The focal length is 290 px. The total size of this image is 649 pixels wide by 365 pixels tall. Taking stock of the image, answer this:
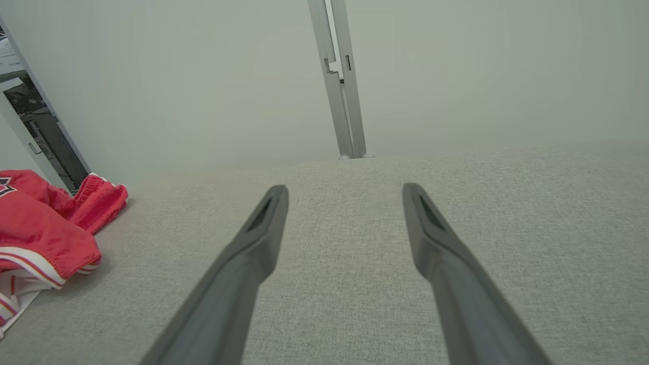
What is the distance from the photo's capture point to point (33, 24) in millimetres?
827

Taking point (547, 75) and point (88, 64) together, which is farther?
point (88, 64)

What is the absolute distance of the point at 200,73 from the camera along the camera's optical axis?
0.791 meters

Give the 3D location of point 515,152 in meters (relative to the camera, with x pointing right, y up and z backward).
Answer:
(0.277, 0.043, -0.403)

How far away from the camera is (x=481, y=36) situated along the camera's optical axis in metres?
0.593

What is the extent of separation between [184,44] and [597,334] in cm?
92.4

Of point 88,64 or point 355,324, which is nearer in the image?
point 355,324

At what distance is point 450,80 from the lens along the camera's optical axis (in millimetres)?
654

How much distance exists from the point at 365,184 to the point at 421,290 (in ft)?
0.599

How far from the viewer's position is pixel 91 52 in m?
0.832

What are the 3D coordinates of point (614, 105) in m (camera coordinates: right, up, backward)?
(0.651, 0.172, -0.597)

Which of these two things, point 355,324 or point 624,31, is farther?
point 624,31

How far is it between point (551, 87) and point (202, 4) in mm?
844

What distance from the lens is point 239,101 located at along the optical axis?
807 millimetres

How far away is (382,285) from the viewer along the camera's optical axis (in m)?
0.252

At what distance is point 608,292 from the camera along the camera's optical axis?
0.670 feet

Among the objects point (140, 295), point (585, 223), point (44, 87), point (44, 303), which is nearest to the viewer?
point (585, 223)

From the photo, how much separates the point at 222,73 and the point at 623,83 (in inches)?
37.33

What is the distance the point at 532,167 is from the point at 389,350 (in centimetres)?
30.5

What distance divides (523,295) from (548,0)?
0.625 meters

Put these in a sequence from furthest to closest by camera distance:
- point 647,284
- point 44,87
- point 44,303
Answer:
point 44,87
point 44,303
point 647,284

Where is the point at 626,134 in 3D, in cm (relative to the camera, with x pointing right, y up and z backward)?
(70.5, 11.1, -62.0)

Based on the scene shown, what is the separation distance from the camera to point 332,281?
26.6cm
